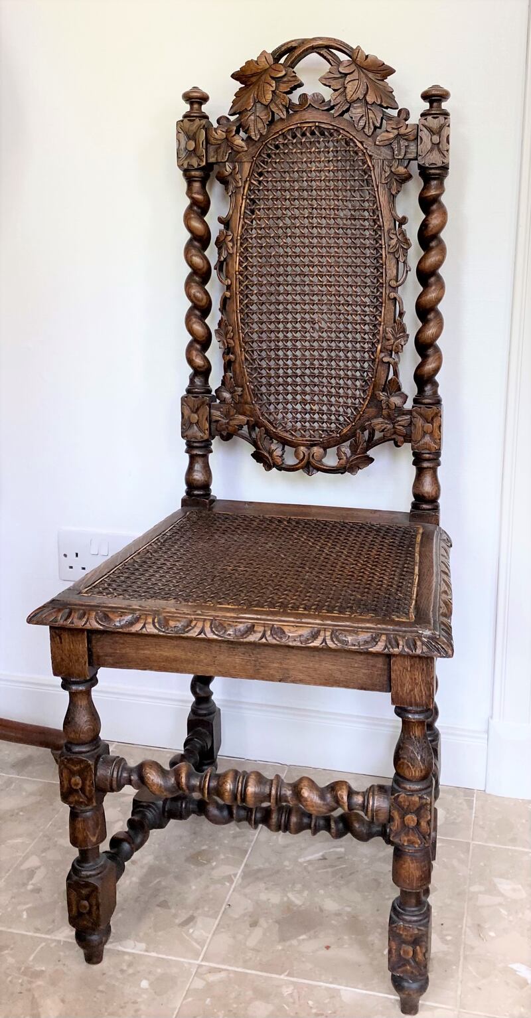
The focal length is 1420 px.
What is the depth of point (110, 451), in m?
2.16
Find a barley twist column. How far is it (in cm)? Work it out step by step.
Position in the image: (429, 303)
Edges: (423, 519), (435, 85)
Apparent size = √((435 − 423)² + (519 − 85)²) = 434 px
Real size ≈ 56.7 cm
Depth = focal length × real size / apparent size = 1420 × 56.7 / 434 = 185.5 cm
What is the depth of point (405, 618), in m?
1.56
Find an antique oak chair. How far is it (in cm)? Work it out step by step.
Position in the image: (306, 424)
Edges: (99, 958), (334, 39)
Apparent size = √((334 − 99)² + (958 − 39)²) = 949 px
Real size ≈ 122.4 cm
Depth = focal length × real size / apparent size = 1420 × 122.4 / 949 = 183.1 cm
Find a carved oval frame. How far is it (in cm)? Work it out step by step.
Position in the image: (395, 248)
Edges: (315, 40), (315, 471)
Apparent size = 471 − 40 = 431 px
Real size ≈ 57.1 cm
Depth = focal length × real size / apparent size = 1420 × 57.1 / 431 = 188.1 cm
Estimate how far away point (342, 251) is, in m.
1.88
